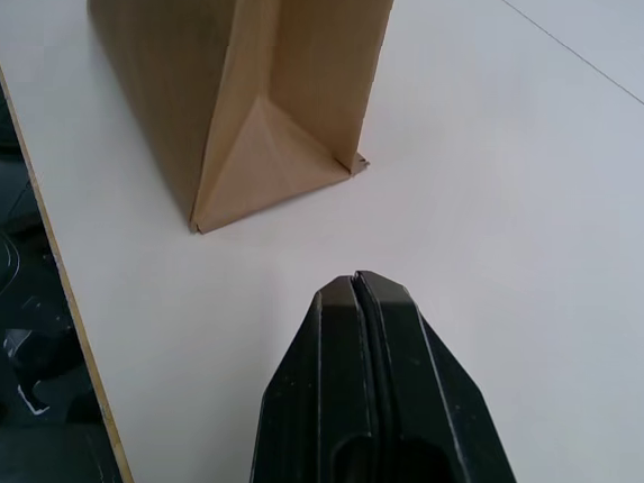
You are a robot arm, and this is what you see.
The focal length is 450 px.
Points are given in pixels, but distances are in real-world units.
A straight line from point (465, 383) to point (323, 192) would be 170mm long.
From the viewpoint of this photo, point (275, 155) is 220mm away.
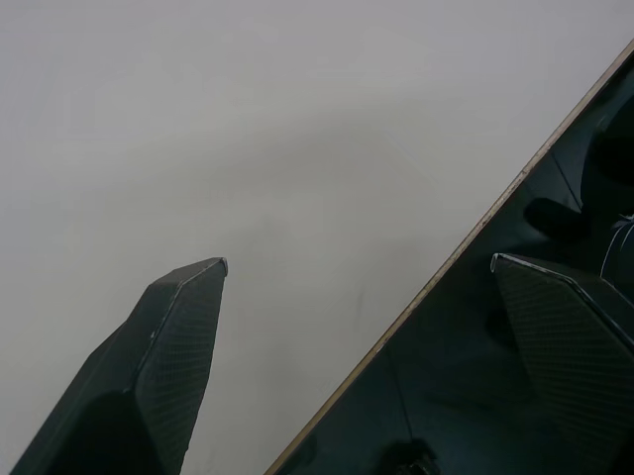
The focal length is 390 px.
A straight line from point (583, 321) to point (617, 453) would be 21mm long.
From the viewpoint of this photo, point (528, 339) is 83mm away.
